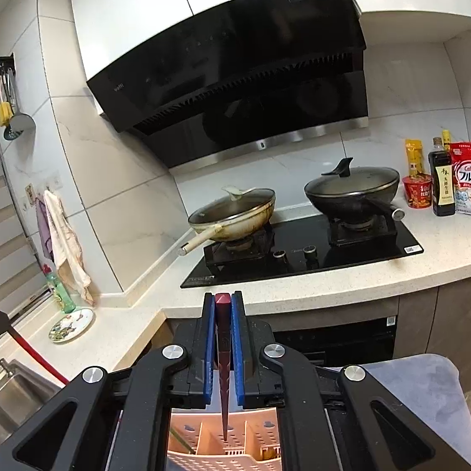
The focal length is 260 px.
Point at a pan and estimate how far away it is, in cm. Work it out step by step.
Position in the image: (232, 217)
Endpoints: (190, 225), (275, 200)
Span in the image = sqrt((275 - 190)^2 + (225 - 200)^2) = 89 px
True span ≈ 29.8 cm
Distance from the camera = focal length * true span / span in the image = 260 * 29.8 / 89 = 87.1 cm
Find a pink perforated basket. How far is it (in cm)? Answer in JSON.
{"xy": [223, 457], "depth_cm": 21.9}
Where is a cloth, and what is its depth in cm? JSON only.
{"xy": [68, 255], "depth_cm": 77.3}
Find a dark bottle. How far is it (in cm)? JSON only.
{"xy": [439, 157], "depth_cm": 60.1}
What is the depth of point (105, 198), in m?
0.813
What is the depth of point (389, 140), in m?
0.870
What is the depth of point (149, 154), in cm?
108.2
